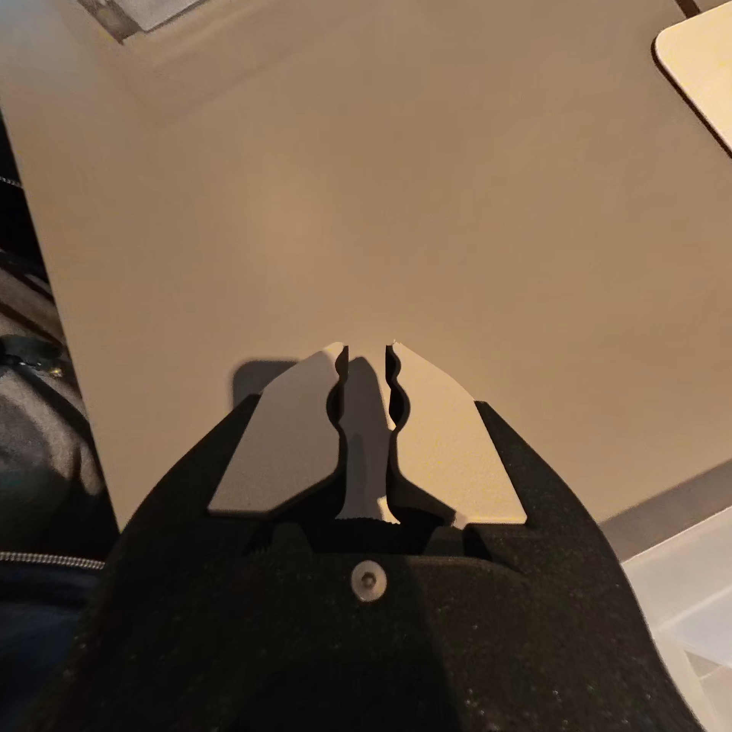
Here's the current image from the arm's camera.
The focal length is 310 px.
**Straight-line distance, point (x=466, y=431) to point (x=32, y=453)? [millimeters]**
About 219 millimeters apart.

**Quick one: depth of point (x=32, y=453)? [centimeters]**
Point (x=32, y=453) sits about 16 centimeters away.

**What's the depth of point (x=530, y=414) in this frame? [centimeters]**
I'd estimate 21 centimeters.

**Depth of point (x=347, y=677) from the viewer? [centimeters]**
Maybe 4 centimeters.

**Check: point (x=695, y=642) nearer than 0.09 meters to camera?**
no

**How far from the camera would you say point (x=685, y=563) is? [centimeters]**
19 centimeters, roughly.

